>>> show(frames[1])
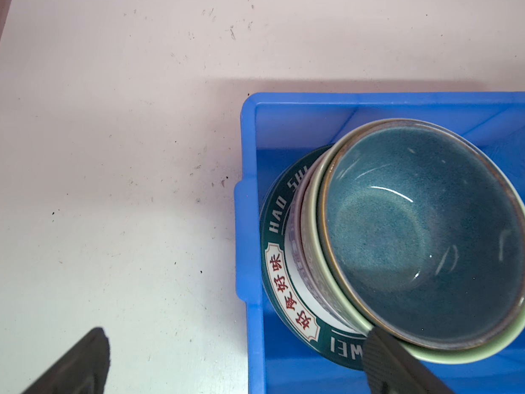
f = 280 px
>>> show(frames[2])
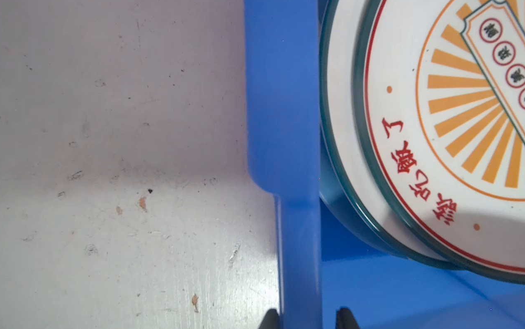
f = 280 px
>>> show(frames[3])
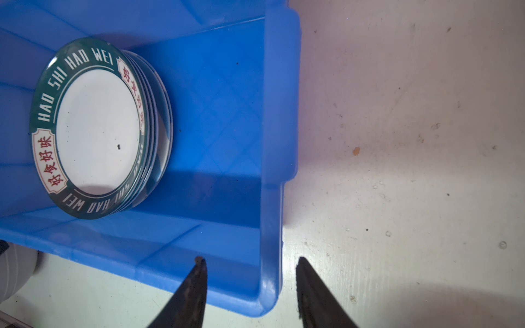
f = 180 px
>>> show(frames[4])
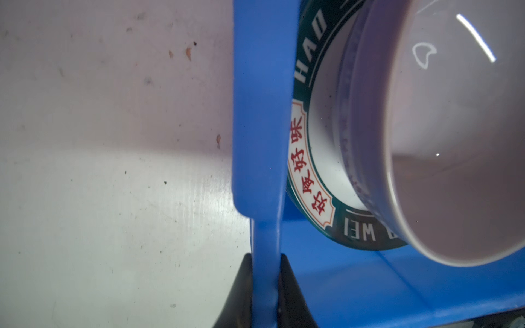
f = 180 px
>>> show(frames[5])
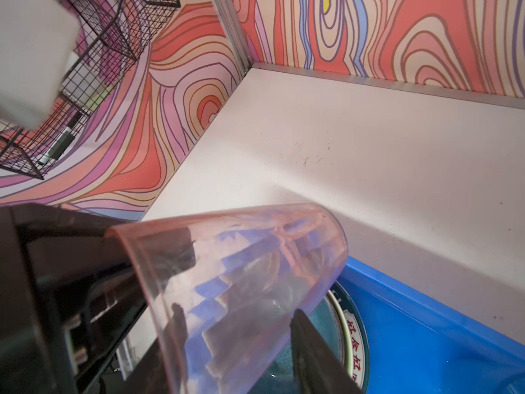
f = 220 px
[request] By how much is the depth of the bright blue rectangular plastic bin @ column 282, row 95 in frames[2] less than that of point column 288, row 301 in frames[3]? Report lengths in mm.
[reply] 125 mm
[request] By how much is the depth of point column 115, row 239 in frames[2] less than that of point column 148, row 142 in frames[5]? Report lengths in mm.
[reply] 391 mm
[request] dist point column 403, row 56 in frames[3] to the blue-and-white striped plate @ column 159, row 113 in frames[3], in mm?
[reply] approx. 246 mm
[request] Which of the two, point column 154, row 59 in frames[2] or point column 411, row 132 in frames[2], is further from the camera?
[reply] point column 154, row 59 in frames[2]
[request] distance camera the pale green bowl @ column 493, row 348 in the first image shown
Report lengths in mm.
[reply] approx. 185 mm
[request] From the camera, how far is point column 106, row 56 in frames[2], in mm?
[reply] approx. 163 mm
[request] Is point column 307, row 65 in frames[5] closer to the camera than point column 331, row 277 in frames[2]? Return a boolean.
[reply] false
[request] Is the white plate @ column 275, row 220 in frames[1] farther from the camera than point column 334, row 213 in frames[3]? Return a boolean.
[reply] true
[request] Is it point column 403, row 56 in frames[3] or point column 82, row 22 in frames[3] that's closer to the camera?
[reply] point column 403, row 56 in frames[3]
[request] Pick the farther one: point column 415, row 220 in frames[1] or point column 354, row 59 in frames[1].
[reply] point column 354, row 59 in frames[1]
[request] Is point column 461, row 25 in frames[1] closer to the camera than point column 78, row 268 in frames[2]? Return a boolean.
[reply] false
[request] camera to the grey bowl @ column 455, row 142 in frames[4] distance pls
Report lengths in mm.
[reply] approx. 132 mm
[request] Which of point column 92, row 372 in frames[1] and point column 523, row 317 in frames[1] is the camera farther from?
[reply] point column 523, row 317 in frames[1]
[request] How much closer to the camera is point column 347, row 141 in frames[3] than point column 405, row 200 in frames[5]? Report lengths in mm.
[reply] 207 mm
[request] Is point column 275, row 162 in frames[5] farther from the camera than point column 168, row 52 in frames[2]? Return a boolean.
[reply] true
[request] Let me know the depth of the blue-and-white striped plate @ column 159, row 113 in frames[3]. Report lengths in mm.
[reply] approx. 206 mm
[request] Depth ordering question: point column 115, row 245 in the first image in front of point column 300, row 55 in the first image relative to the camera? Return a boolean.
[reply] true
